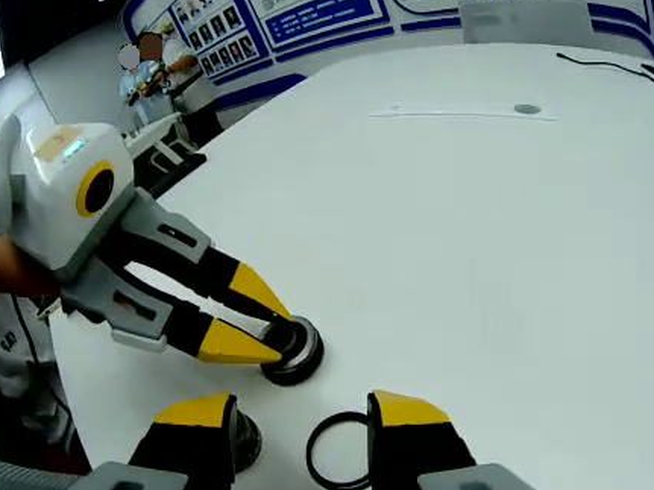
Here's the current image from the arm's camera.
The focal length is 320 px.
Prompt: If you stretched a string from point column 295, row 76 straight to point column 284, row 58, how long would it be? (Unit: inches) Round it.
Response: around 8 inches

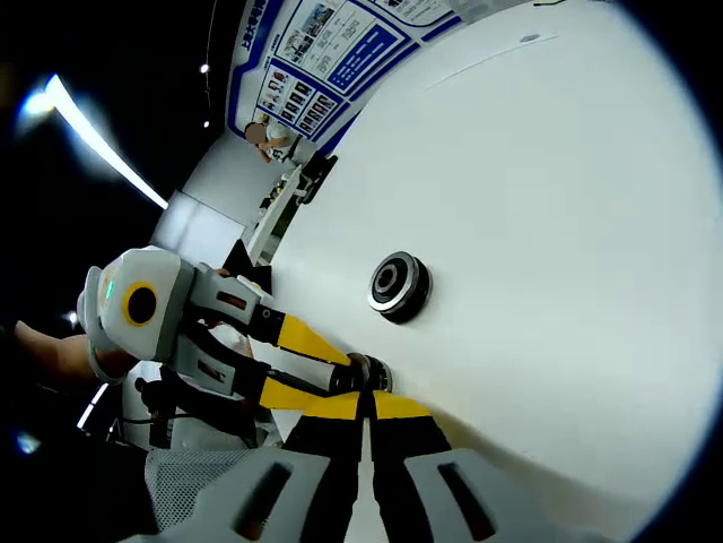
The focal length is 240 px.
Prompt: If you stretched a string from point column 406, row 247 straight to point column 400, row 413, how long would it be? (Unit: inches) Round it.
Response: around 5 inches

